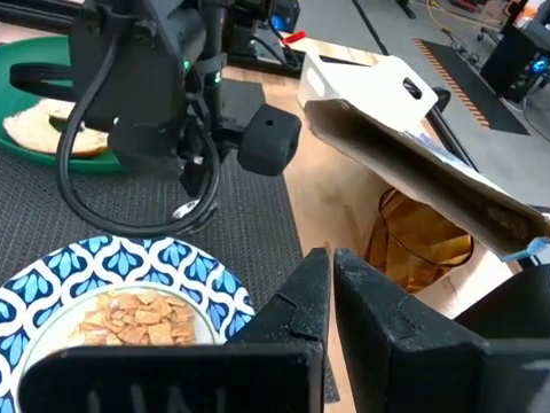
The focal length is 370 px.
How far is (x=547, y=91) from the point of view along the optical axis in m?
3.104

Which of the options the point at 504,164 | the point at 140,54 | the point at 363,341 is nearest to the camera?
the point at 363,341

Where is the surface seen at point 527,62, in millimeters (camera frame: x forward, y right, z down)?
(2857, 2059, -1173)

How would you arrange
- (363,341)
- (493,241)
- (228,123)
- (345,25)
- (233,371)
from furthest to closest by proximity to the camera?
1. (345,25)
2. (228,123)
3. (493,241)
4. (363,341)
5. (233,371)

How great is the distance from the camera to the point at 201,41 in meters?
0.227

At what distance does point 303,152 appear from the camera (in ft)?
1.711

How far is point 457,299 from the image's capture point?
0.395 m

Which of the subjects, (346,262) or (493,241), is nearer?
(346,262)

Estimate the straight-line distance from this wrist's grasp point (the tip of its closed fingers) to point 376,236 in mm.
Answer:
243

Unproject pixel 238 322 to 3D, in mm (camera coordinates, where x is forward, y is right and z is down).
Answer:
(291, -27, 90)

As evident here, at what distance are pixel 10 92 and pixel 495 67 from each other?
3.678m

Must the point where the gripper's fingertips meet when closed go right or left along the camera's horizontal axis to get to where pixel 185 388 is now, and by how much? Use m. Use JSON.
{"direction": "left", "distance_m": 0.028}

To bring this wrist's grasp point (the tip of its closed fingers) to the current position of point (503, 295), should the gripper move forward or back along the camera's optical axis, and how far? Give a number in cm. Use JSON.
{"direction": "forward", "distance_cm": 11.0}

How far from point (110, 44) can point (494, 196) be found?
266mm

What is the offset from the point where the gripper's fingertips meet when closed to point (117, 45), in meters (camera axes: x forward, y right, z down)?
(0.086, -0.098, -0.099)

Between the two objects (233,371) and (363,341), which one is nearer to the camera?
(233,371)

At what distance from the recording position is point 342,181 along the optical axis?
493 mm

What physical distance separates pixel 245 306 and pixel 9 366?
0.156 metres

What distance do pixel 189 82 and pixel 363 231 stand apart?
0.861ft

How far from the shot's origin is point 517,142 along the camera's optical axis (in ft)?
8.331

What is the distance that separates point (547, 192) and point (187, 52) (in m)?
2.621

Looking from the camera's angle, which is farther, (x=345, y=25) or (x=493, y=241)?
(x=345, y=25)

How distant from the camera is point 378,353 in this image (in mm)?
62

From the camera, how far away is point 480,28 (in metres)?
4.077

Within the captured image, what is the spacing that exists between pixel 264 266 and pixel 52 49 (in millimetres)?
421

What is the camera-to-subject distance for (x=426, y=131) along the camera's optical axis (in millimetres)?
645

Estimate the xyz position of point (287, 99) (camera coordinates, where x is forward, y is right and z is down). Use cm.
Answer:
(61.5, 2.1, -17.7)
